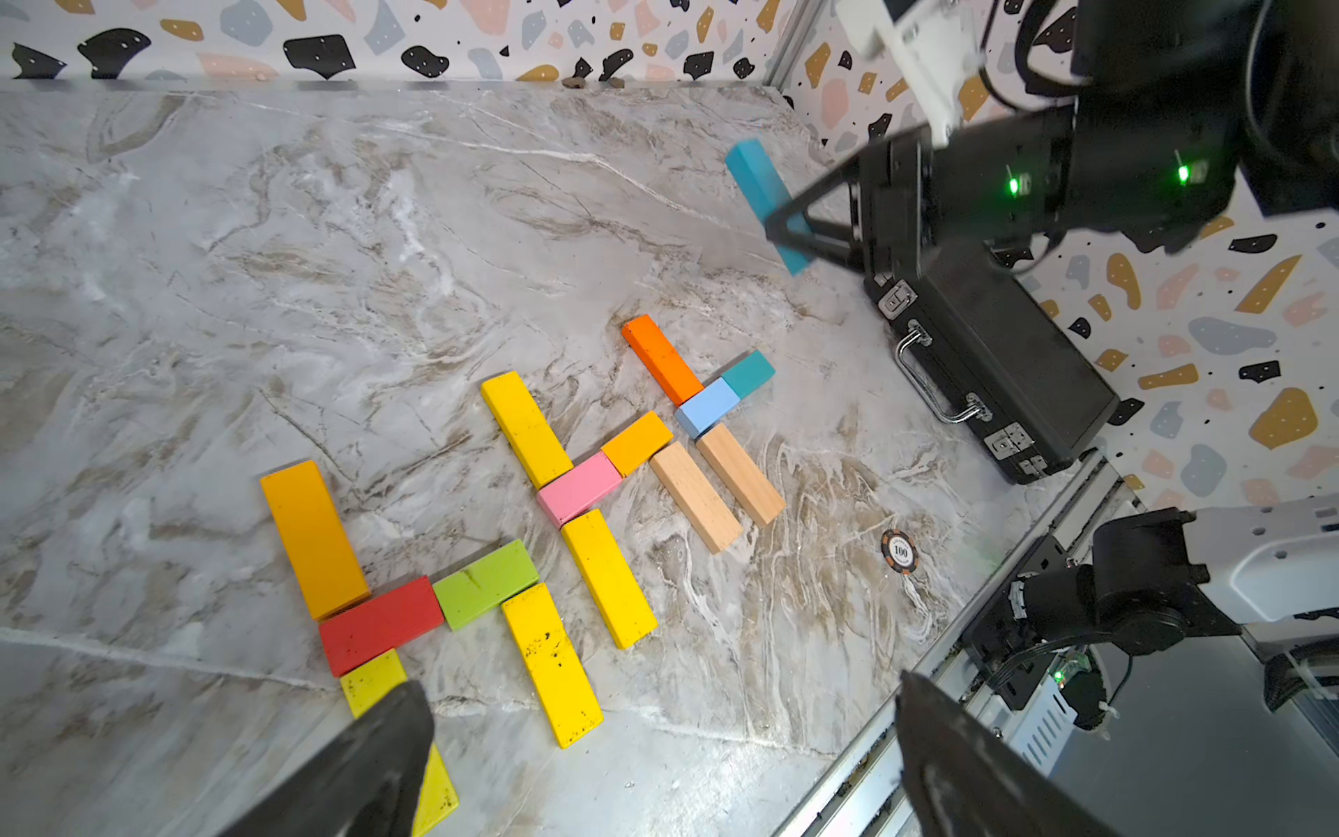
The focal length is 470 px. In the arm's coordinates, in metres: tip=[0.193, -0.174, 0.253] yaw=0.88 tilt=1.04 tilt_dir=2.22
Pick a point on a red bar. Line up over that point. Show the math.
Red bar: at (381, 623)
Going straight down, the gripper lands at: (528, 720)
Error right in the picture ~ -0.091 m
Error up in the picture ~ 0.046 m
Picture right, in the arm's axes = (cos(yaw), sin(yaw)) = (cos(0.88), sin(0.88)) = (0.637, 0.771)
Picture up, in the arm's axes = (-sin(yaw), cos(yaw)) = (-0.771, 0.637)
Move = error right * picture right + error up * picture up = -0.091 * (0.637, 0.771) + 0.046 * (-0.771, 0.637) = (-0.093, -0.041) m
Goal = tip + move = (0.193, -0.174) + (-0.093, -0.041) = (0.100, -0.215) m
Distance to move = sqrt((-0.093)**2 + (-0.041)**2) = 0.102 m
Lined up to begin with (within 0.02 m)? 0.102 >= 0.02, so no
